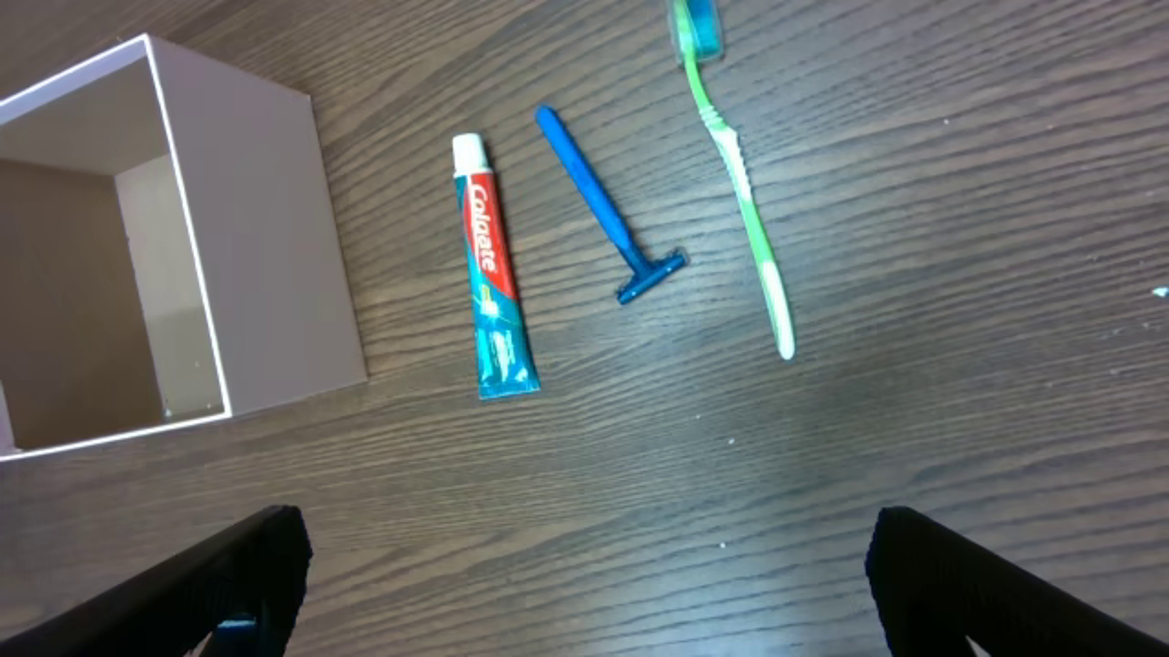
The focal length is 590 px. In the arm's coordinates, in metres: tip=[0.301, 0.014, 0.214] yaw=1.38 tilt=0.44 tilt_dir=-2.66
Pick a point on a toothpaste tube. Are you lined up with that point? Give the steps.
Toothpaste tube: at (508, 376)
Going straight down, the gripper lands at: (703, 358)
Offset right in the image ≈ -0.105 m
Offset up in the image ≈ -0.014 m
Image right, in the arm's axes = (cos(yaw), sin(yaw)) = (cos(1.38), sin(1.38)) = (0.190, 0.982)
Image up, in the arm's axes = (-sin(yaw), cos(yaw)) = (-0.982, 0.190)
Move = offset right × image right + offset up × image up = -0.105 × (0.190, 0.982) + (-0.014) × (-0.982, 0.190) = (-0.006, -0.106) m
Target = tip + move = (0.301, 0.014) + (-0.006, -0.106) = (0.295, -0.092) m
Length of the move = √((-0.006)² + (-0.106)²) = 0.106 m
Lined up (within 0.02 m)? 0.106 ≥ 0.02, so no
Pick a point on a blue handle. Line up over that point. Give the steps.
Blue handle: at (554, 128)
Going straight down, the gripper lands at: (703, 358)
Offset right in the image ≈ -0.079 m
Offset up in the image ≈ 0.121 m
Image right, in the arm's axes = (cos(yaw), sin(yaw)) = (cos(1.38), sin(1.38)) = (0.190, 0.982)
Image up, in the arm's axes = (-sin(yaw), cos(yaw)) = (-0.982, 0.190)
Move = offset right × image right + offset up × image up = -0.079 × (0.190, 0.982) + 0.121 × (-0.982, 0.190) = (-0.134, -0.055) m
Target = tip + move = (0.301, 0.014) + (-0.134, -0.055) = (0.167, -0.041) m
Length of the move = √((-0.134)² + (-0.055)²) = 0.145 m
Lined up before the move (within 0.02 m)? 0.145 ≥ 0.02, so no
